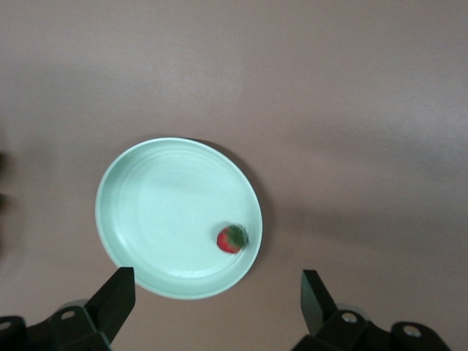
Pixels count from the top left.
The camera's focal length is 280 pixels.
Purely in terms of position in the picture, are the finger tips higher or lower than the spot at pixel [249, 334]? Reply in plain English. In the picture, the finger tips appear higher than the spot at pixel [249, 334].
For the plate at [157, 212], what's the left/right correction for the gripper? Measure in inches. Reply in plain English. Centering the tool tip on the plate at [157, 212] calls for a sideways translation of 3.4 in left.
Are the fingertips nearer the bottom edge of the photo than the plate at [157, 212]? Yes.
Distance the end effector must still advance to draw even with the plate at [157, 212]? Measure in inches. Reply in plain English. Along the tool axis, the plate at [157, 212] sits beyond the tool tip by 7.4 in.
